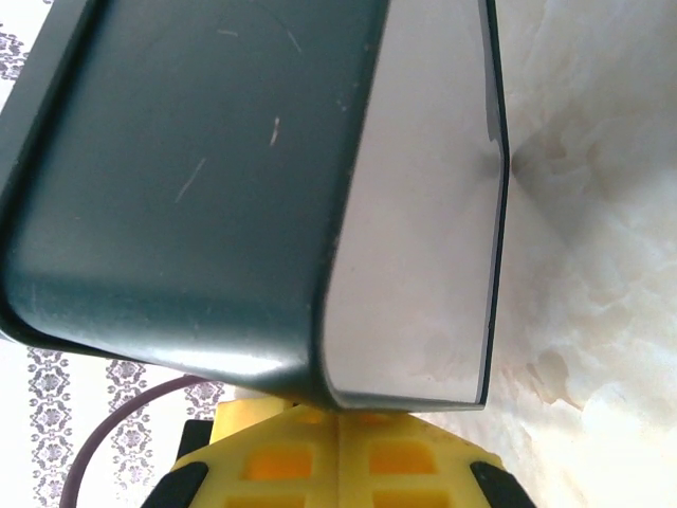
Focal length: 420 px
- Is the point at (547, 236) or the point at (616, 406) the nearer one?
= point at (616, 406)
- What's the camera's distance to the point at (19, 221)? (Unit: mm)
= 68
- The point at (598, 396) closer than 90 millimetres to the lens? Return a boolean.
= False
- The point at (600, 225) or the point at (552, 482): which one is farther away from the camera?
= point at (552, 482)
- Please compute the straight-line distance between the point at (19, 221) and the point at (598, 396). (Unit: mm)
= 198
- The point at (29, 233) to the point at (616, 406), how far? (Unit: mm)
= 192
